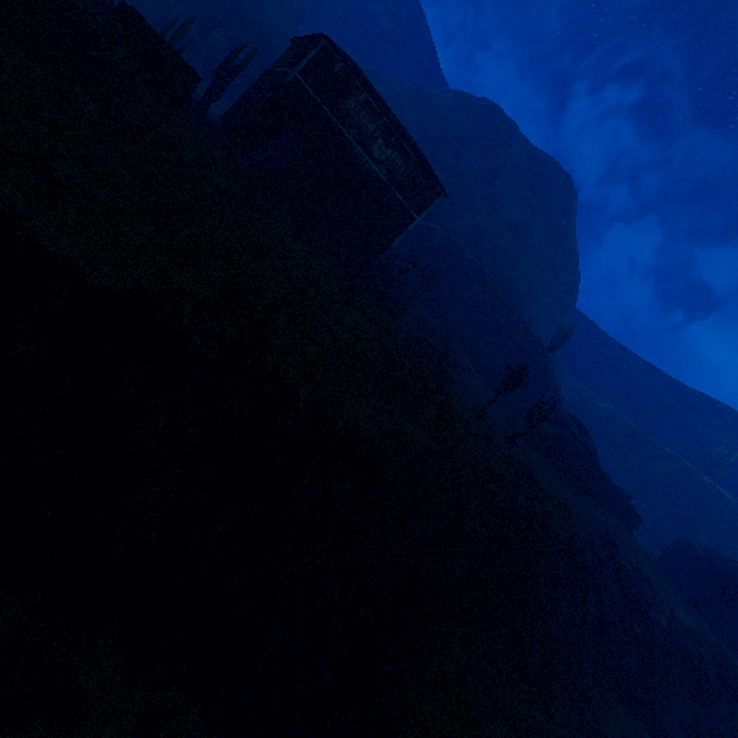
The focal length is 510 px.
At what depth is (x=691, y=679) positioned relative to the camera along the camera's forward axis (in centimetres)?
2685

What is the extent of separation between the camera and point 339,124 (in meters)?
25.0

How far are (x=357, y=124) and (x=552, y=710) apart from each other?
85.6 ft

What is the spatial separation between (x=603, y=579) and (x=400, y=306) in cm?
1926

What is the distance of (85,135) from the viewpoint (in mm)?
13804

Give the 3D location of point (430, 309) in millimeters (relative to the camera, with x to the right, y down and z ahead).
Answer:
(5419, -5250, 43435)

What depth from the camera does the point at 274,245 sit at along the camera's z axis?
1822 cm

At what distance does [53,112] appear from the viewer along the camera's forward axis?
44.2 ft

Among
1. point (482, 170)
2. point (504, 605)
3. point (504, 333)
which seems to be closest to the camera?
point (504, 605)

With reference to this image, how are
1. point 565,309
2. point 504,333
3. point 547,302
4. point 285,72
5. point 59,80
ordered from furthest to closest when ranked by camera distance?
1. point 565,309
2. point 547,302
3. point 504,333
4. point 285,72
5. point 59,80

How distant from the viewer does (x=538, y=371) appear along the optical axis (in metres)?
45.1

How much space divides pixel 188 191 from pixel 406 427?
10.3 metres

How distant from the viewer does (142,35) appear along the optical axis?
1831 centimetres

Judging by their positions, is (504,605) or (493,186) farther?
(493,186)

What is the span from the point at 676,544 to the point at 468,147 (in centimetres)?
4812

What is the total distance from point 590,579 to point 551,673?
29.1ft

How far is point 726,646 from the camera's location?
32204 millimetres

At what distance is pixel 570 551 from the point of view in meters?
22.2

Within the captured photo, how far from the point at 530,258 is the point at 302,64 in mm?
41196

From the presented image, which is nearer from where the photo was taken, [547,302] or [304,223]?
[304,223]

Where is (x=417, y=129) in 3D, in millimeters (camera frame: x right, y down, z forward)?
(6141, -29800, 60922)

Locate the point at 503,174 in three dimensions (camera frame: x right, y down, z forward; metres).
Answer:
(16.84, -24.34, 60.62)

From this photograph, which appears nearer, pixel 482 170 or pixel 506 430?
pixel 506 430
